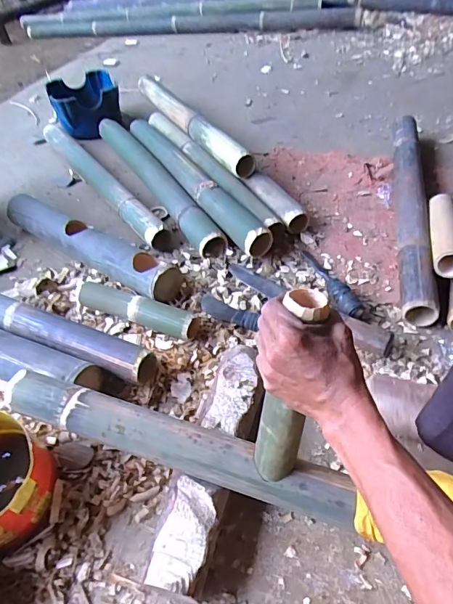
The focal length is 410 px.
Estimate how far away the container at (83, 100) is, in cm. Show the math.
Opposite edges: (50, 105), (118, 90)
Real size ≈ 21.6 cm
Apparent size = √((118 − 50)² + (105 − 90)²) = 70 px
Depth = focal length × real size / apparent size = 410 × 21.6 / 70 = 126.5 cm
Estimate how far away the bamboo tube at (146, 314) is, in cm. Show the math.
Opposite edges: (78, 290), (198, 331)
Real size ≈ 21.7 cm
Apparent size = √((198 − 78)² + (331 − 290)²) = 127 px
Depth = focal length × real size / apparent size = 410 × 21.7 / 127 = 70.1 cm
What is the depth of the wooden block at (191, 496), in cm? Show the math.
Opposite edges: (252, 349), (165, 590)
Real size ≈ 33.0 cm
Apparent size = √((252 − 165)² + (590 − 349)²) = 256 px
Depth = focal length × real size / apparent size = 410 × 33.0 / 256 = 52.9 cm
